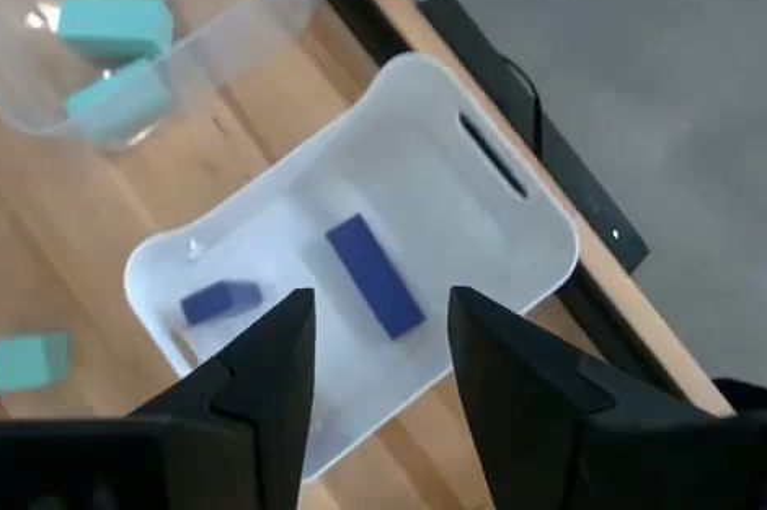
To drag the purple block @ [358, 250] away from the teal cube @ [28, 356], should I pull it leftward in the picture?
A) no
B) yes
A
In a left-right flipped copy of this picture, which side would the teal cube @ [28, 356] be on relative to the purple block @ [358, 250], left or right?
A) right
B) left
A
